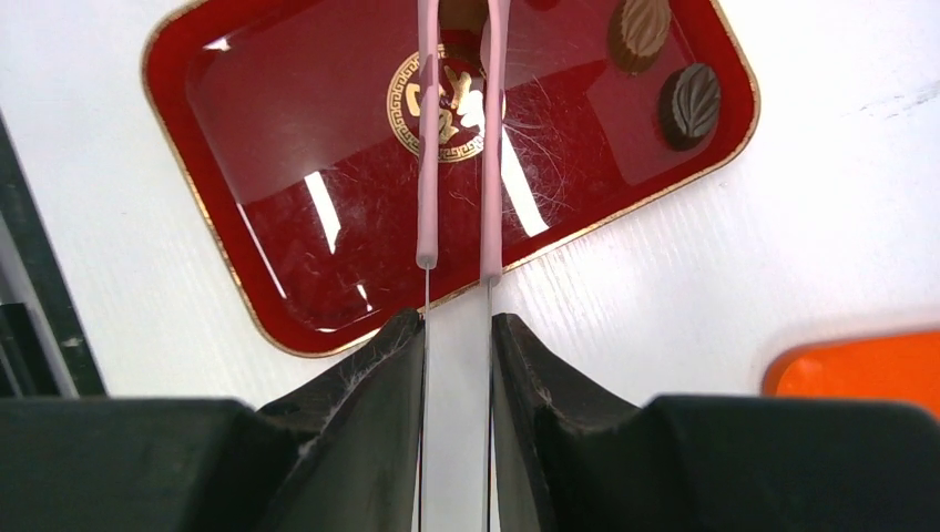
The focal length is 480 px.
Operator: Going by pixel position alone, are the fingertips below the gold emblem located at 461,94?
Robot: yes
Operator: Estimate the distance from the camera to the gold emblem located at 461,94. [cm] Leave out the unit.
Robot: 22.2
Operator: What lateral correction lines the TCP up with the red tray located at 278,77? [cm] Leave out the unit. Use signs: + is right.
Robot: -8.7
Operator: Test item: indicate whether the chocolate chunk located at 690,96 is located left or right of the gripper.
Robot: right
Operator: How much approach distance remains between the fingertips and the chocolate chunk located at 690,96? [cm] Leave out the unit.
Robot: 10.5
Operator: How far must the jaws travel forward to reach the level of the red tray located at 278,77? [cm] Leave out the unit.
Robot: 13.1
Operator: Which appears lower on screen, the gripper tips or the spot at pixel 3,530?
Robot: the spot at pixel 3,530
